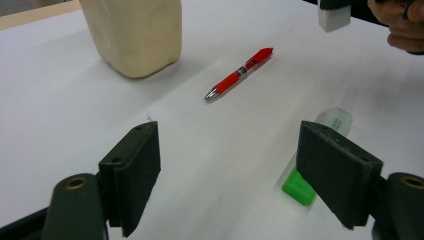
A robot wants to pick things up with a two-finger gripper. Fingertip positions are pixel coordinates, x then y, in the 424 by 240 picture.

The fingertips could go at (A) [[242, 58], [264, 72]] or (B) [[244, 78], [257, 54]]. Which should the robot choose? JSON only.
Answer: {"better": "A", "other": "too_narrow"}

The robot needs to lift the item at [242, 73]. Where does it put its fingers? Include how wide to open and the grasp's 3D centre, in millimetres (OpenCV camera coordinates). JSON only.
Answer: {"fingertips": [[232, 68], [253, 79]], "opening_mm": 32, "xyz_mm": [39, -59, 276]}

